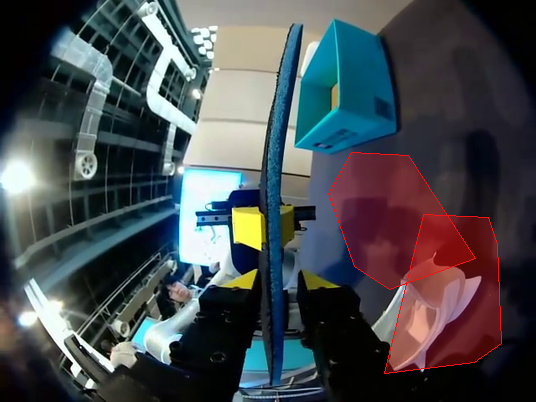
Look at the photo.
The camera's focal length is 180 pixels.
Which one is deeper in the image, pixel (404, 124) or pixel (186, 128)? pixel (186, 128)
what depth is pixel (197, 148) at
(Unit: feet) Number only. 5.8
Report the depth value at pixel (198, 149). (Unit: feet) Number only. 5.8
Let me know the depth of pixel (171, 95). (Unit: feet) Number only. 12.6
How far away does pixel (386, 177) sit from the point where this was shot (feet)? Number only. 1.1
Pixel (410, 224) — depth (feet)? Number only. 0.8
